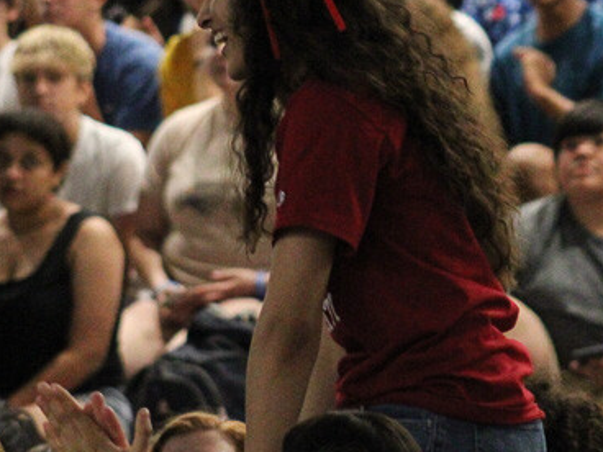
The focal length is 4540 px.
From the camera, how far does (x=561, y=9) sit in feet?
45.2

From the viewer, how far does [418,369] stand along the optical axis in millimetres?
6920

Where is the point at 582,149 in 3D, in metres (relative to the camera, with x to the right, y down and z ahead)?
(0.78, -0.21, 12.65)

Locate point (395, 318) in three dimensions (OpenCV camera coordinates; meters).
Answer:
(0.14, 0.14, 6.92)

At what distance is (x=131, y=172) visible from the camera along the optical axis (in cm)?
1421

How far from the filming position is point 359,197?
22.4ft

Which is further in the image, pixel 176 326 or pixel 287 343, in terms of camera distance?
pixel 176 326

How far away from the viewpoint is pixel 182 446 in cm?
885

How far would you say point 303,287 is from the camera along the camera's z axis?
6.80 metres

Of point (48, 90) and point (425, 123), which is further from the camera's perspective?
point (48, 90)

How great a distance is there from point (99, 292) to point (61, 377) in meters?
0.31

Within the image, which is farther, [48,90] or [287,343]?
[48,90]

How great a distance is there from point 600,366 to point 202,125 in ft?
5.72

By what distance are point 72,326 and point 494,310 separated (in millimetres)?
5882

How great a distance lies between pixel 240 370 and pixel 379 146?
5509 mm

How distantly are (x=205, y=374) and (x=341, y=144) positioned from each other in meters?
5.39

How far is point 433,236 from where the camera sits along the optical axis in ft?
22.9

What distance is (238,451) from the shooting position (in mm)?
8887

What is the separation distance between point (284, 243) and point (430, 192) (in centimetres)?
28

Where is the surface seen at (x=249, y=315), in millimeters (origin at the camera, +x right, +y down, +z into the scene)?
(-141, 244, 12428)

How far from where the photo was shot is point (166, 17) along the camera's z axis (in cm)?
1635
